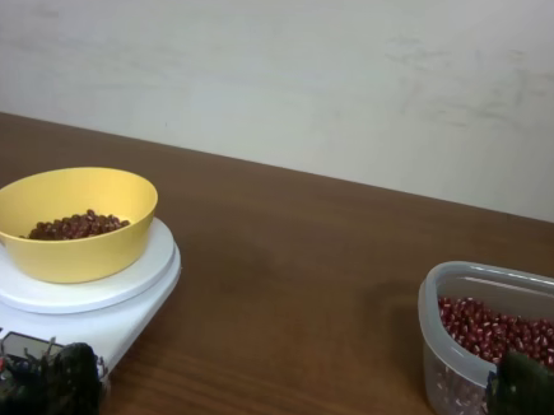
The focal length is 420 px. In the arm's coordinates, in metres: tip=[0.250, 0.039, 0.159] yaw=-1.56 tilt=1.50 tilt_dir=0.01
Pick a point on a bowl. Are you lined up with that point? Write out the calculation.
Bowl: pixel (55, 194)
Going straight down, the gripper lands: below the picture
Offset right in the picture ≈ -0.205 m
Offset up in the picture ≈ 0.252 m
Picture right, in the arm's axes = (cos(yaw), sin(yaw)) = (cos(-1.56), sin(-1.56)) = (0.011, -1.000)
Picture up, in the arm's axes = (-sin(yaw), cos(yaw)) = (1.000, 0.011)
Move = offset right × picture right + offset up × picture up = -0.205 × (0.011, -1.000) + 0.252 × (1.000, 0.011) = (0.250, 0.208) m
Target = tip + move = (0.250, 0.039) + (0.250, 0.208) = (0.500, 0.247) m
Distance to move = √(0.250² + 0.208²) = 0.325 m
Lined up (within 0.02 m)? 0.325 ≥ 0.02, so no
